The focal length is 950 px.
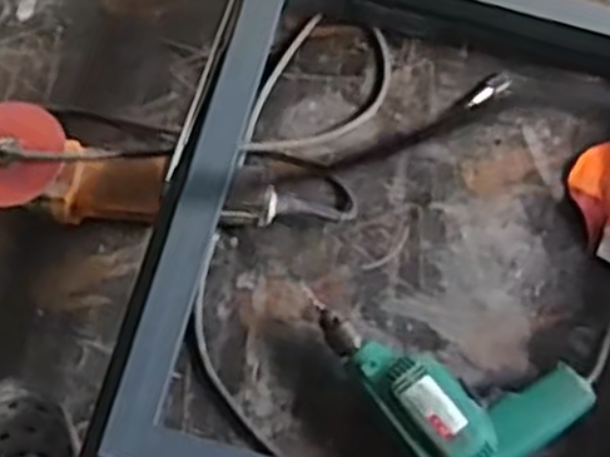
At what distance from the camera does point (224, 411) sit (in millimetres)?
841

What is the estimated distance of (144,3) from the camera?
1022 mm

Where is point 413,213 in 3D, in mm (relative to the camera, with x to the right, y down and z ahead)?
(104, -14, 930)

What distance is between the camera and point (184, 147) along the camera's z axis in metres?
0.825

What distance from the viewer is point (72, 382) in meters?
0.839

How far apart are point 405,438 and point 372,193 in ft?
0.821

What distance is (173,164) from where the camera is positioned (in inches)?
32.40

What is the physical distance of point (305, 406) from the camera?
0.857 meters

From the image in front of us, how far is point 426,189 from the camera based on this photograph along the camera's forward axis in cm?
93.9

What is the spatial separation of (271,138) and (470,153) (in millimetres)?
199

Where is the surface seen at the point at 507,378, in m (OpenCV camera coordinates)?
(0.177, 0.132, 0.850)

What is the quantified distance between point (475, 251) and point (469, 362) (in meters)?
0.113

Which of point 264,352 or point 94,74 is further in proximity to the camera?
point 94,74

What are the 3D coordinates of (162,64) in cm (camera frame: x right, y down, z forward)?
(-15.1, -17.3, 99.8)

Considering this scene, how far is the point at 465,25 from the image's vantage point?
0.984 m

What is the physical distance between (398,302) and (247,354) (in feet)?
0.488

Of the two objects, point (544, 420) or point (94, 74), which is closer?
point (544, 420)

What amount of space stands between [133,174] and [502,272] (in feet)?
1.171

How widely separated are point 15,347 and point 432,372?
0.375m

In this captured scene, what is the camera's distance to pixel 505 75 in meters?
0.980
